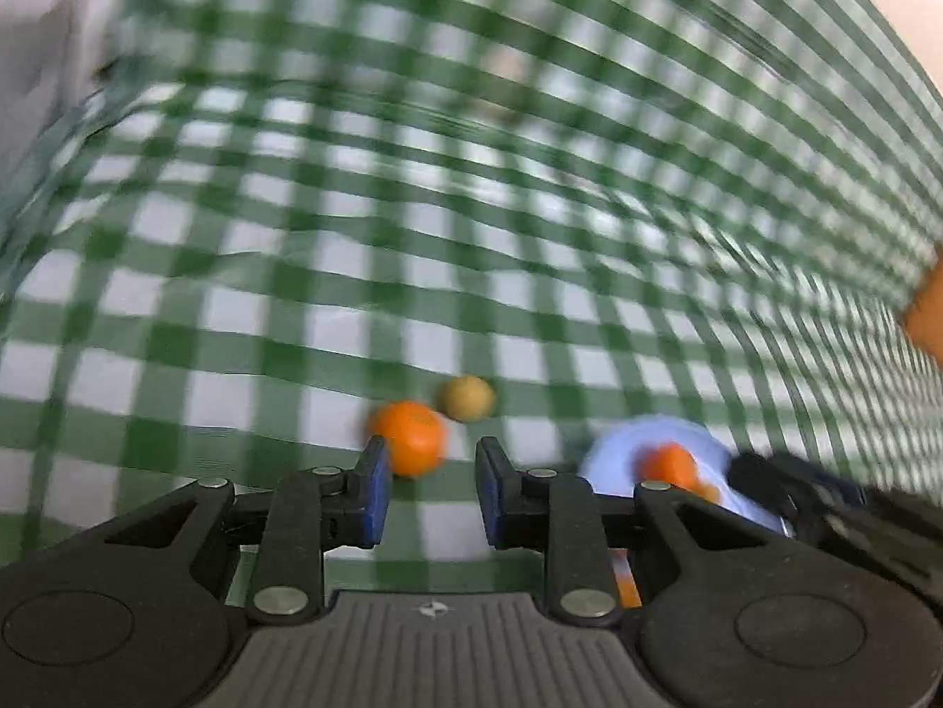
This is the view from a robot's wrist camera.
In terms of width, is the small yellow-green fruit at (469, 397) larger than 7.2 centimetres? Answer yes or no.
No.

Camera directions only: what left/right, up/down and forward/back move takes the small yellow-green fruit at (469, 397) to the light blue plate at (609, 463)? Round it.
Right: 9 centimetres / down: 4 centimetres / forward: 1 centimetre.

